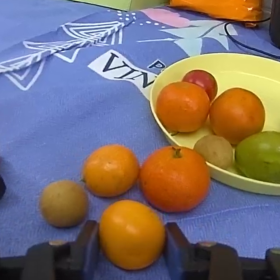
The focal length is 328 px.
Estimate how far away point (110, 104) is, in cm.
26.7
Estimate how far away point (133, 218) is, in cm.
13.0
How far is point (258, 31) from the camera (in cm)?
43.2
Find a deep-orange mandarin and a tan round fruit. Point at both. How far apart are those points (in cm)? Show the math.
Deep-orange mandarin: pixel (175, 178), depth ≈ 17.5 cm
Tan round fruit: pixel (63, 203), depth ≈ 16.6 cm
Difference in the image plane ≈ 6.0 cm
Depth difference = 17.5 − 16.6 = 0.9 cm
Straight-line distance = √(difference in the image plane² + depth difference²) = √(6.0² + 0.9²) = 6.1 cm
